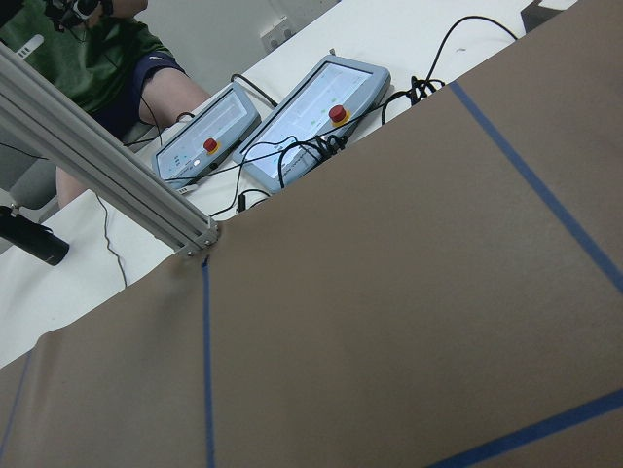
how far away is the spot at pixel (x=602, y=408) from the camera in this shot 294 mm
So how far away from us is the spot at pixel (x=411, y=293) in this picture? 421 mm
What distance is there between the spot at pixel (x=483, y=89) and the spot at pixel (x=472, y=402)? 354 mm
